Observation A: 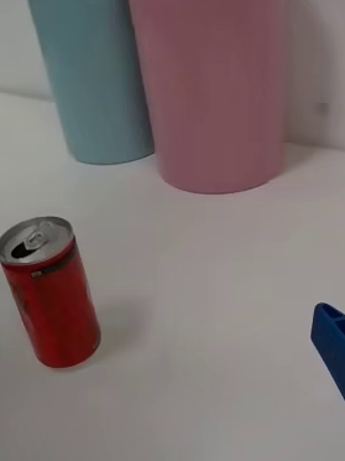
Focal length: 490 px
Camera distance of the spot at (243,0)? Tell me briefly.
Maybe 419 mm.
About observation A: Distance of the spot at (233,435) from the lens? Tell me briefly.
Its depth is about 307 mm.
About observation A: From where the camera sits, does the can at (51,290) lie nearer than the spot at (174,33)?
yes
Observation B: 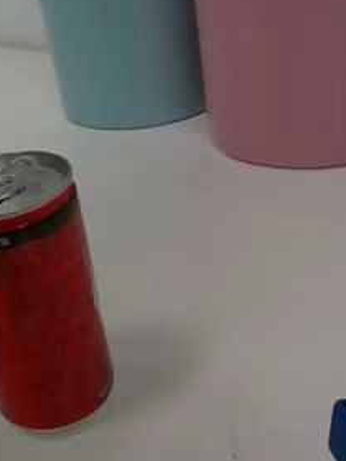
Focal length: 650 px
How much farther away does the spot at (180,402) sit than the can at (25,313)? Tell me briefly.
Close to 42 mm.
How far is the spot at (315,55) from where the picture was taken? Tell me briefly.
Approximately 399 mm.
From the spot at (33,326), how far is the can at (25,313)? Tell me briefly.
Roughly 7 mm in a straight line.
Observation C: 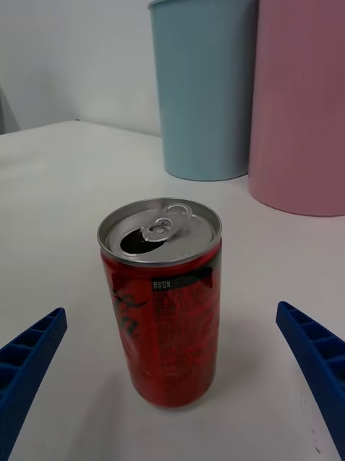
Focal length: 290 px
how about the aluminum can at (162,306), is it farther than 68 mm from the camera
yes
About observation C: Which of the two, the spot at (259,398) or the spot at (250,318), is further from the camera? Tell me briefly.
The spot at (250,318) is farther.
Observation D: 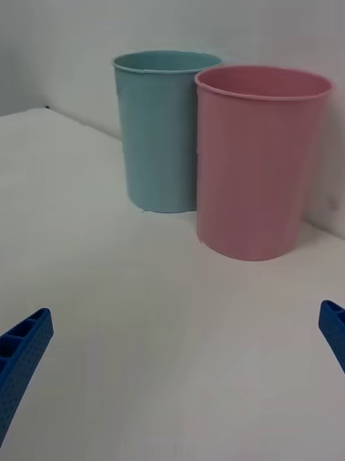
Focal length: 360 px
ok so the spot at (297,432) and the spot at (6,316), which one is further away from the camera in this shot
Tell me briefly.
That's the spot at (6,316).
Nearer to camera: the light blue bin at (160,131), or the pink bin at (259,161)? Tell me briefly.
the pink bin
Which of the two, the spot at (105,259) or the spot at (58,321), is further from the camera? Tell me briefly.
I think the spot at (105,259).
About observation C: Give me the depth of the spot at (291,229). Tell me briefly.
Close to 301 mm.
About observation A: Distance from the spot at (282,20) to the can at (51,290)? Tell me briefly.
Straight line: 342 mm.
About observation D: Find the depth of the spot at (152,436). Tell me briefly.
It's about 306 mm away.
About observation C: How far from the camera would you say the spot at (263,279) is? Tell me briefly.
Somewhere near 238 mm.
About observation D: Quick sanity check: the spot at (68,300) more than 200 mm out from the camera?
yes
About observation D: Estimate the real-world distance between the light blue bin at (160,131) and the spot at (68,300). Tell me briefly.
Close to 256 mm.
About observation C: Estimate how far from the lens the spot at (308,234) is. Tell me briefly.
Approximately 291 mm.
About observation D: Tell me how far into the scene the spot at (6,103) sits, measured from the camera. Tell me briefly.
It's 1263 mm away.
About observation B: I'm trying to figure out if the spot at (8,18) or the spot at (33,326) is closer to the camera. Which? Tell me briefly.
The spot at (33,326) is nearer.
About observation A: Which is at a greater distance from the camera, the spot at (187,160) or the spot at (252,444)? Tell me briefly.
The spot at (187,160) is farther.
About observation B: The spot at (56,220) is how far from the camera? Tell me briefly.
About 218 mm.
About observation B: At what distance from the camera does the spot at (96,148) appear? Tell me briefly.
Somewhere near 510 mm.
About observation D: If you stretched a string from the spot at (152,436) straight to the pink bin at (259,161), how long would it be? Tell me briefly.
approx 289 mm
